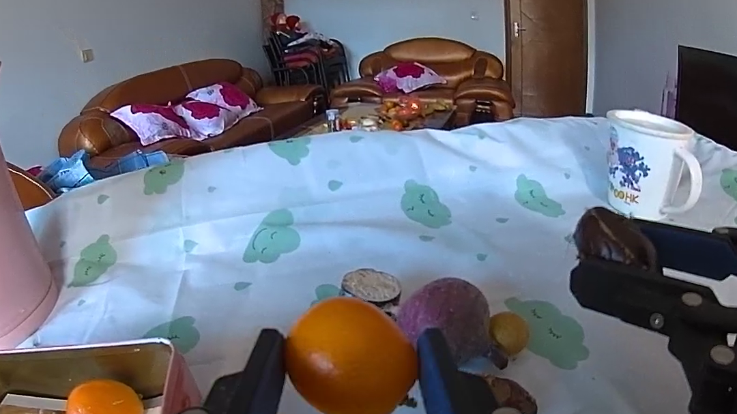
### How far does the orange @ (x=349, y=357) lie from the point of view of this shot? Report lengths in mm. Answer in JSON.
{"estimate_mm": 106}

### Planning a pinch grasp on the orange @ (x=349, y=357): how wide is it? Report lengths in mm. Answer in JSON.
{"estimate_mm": 37}

